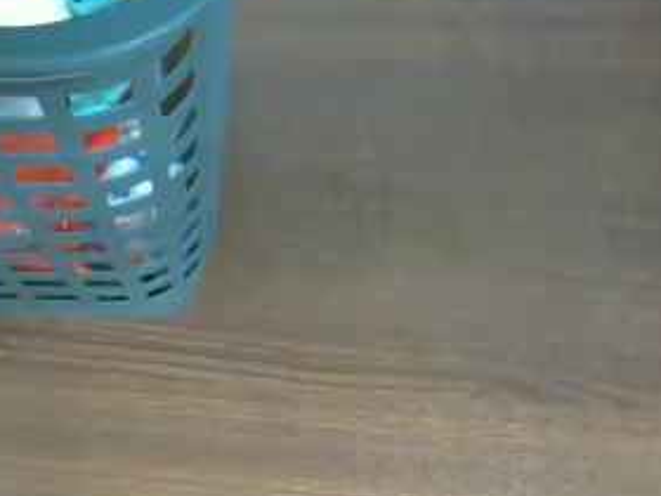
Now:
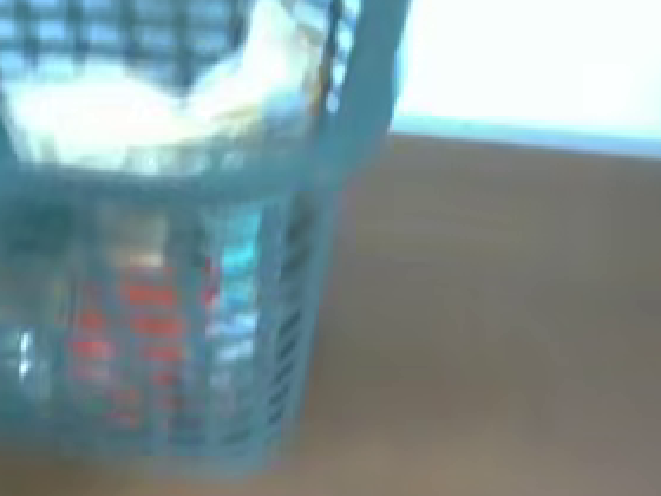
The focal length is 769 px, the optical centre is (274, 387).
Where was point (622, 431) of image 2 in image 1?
[549, 251]
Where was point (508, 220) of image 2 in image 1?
[437, 39]
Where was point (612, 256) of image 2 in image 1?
[542, 70]
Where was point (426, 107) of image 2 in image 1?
out of view
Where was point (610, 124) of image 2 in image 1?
out of view
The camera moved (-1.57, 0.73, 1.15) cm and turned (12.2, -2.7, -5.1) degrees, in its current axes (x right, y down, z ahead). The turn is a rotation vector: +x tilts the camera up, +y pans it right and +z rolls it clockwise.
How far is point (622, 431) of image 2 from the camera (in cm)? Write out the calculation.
Match in image 1: (549, 251)
Lens distortion: small
Corrected for the turn = (549, 251) rotated by (-12.2, 2.7, 5.1) degrees = (591, 442)
Shift in x = 591 − 622 = -31 px
Pixels from centre = 591 − 274 = 317 px
Depth = (focal length × move right − pixels from centre × move ahead) / shift = (769 × (-1.57) − 317 × 1.15) / (-31) = (-1207.33 − 364.55) / (-31) = -1571.88 / (-31) = 50.7 cm
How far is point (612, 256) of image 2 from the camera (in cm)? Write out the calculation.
Match in image 1: (542, 70)
Lens distortion: small
Corrected for the turn = (542, 70) rotated by (-12.2, 2.7, 5.1) degrees = (585, 270)
Shift in x = 585 − 612 = -27 px
Pixels from centre = 585 − 274 = 311 px
Depth = (focal length × move right − pixels from centre × move ahead) / shift = (769 × (-1.57) − 311 × 1.15) / (-27) = (-1207.33 − 357.65) / (-27) = -1564.98 / (-27) = 58.0 cm
